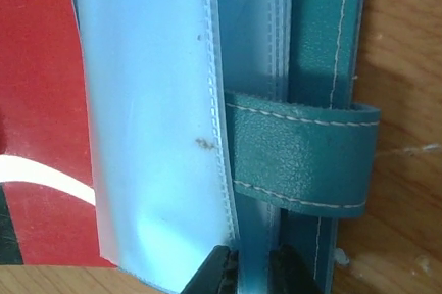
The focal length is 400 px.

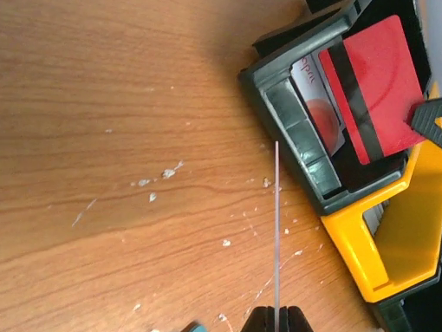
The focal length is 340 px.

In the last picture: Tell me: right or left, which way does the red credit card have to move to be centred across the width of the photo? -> Left.
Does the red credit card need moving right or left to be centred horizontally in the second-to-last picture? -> Right.
